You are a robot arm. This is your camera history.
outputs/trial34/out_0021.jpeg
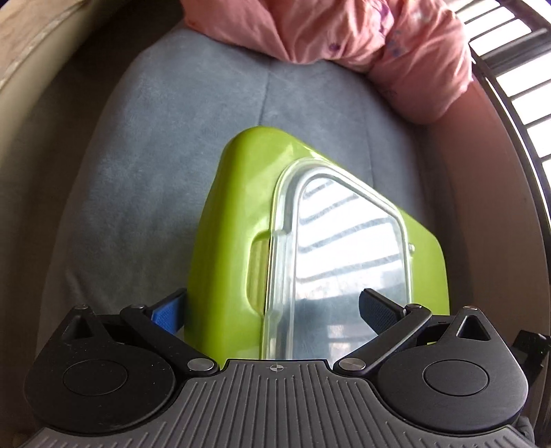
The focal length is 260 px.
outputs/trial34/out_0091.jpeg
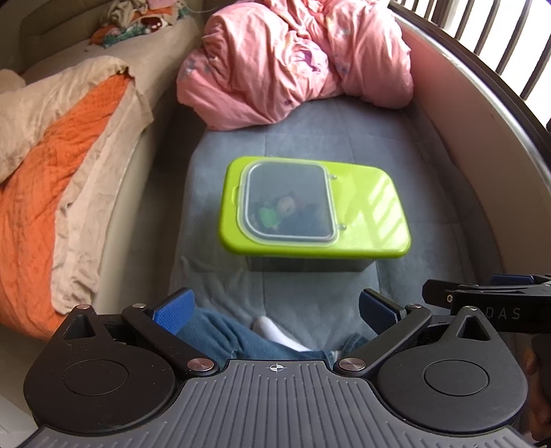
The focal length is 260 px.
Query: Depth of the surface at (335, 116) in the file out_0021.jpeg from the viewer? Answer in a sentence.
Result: The surface at (335, 116) in the file out_0021.jpeg appears at a camera distance of 20.2 inches.
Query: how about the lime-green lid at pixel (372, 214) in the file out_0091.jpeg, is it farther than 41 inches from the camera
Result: No.
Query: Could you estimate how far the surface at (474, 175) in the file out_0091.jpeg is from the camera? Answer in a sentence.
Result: Looking through the camera, the surface at (474, 175) in the file out_0091.jpeg is about 23.1 inches away.
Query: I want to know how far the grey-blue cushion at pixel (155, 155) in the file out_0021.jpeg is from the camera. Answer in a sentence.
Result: The camera sees the grey-blue cushion at pixel (155, 155) in the file out_0021.jpeg at a depth of 10.5 inches.
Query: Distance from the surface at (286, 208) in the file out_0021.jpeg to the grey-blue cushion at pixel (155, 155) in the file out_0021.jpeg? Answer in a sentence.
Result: As the crow flies, the grey-blue cushion at pixel (155, 155) in the file out_0021.jpeg to the surface at (286, 208) in the file out_0021.jpeg is 7.7 inches.
